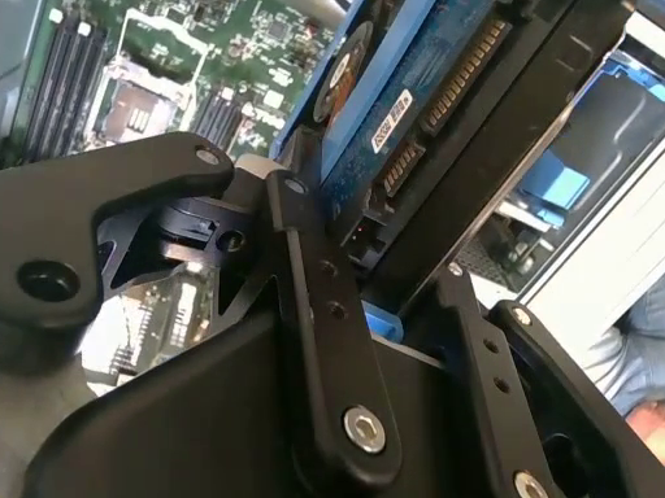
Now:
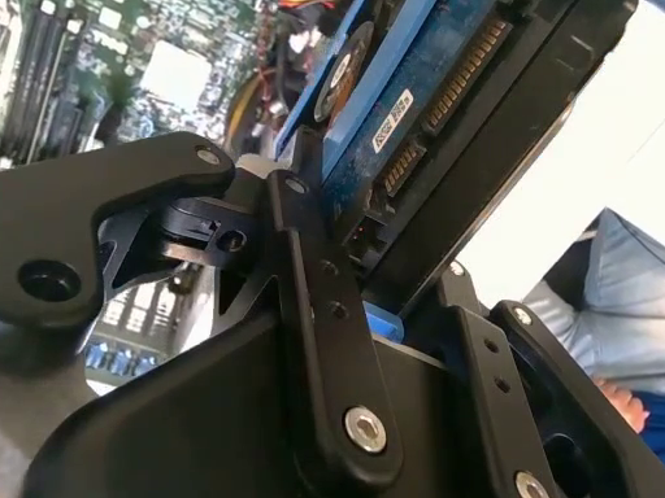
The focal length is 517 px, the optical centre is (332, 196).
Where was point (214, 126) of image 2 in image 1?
hidden
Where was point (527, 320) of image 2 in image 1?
on the gripper
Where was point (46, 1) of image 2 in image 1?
[221, 87]
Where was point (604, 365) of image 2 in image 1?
[655, 387]
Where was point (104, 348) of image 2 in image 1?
hidden
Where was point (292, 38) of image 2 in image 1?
hidden
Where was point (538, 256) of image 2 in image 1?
[620, 295]
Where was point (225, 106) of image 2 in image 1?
hidden
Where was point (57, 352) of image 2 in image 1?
on the gripper
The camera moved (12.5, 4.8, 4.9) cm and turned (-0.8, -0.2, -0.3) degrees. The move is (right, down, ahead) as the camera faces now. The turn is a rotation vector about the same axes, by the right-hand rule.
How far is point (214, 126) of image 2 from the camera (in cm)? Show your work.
In image 1: hidden, so can't triangulate
Depth ≈ 45.3 cm
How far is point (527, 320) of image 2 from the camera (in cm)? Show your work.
In image 1: it moves with the camera, so can't triangulate
Depth ≈ 11.7 cm
